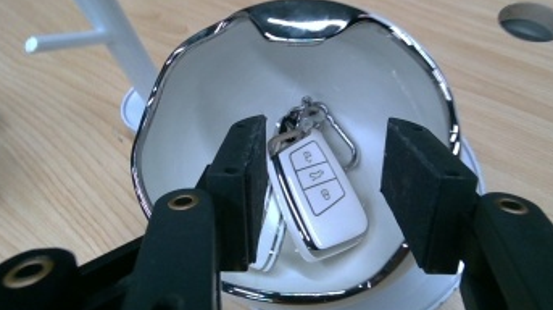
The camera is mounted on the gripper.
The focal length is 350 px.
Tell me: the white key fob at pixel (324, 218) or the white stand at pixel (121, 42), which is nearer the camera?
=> white key fob
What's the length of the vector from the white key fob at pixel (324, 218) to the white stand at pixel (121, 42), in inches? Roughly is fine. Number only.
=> 6
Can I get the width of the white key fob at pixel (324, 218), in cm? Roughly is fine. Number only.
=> 4
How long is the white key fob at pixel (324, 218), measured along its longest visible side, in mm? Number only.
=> 57
